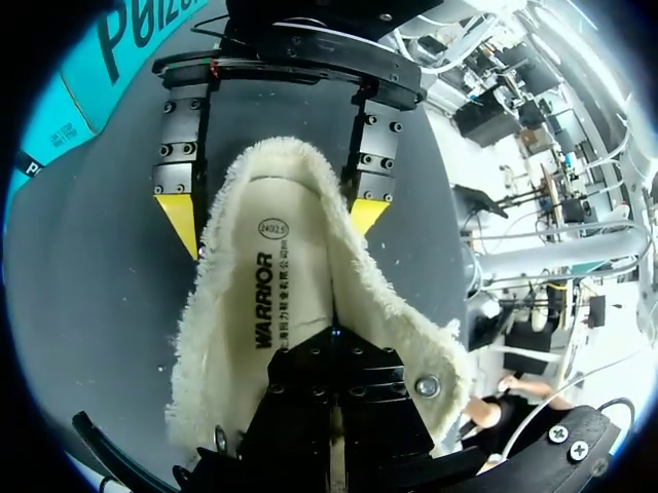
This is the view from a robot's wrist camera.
(1) depth of the printed insole located at (x=293, y=298)
Solution: 10.6 cm
(2) I'm wondering how far the surface at (x=505, y=245) is from the printed insole located at (x=293, y=298).
Solution: 162.3 cm
(3) What depth does the camera see the surface at (x=505, y=245) at?
Solution: 118.0 cm
